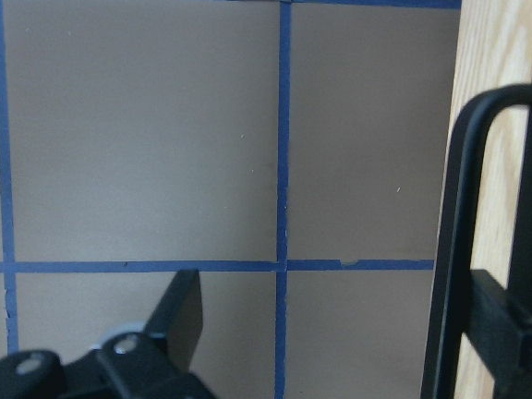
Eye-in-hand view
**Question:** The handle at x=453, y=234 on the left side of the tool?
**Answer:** Nope

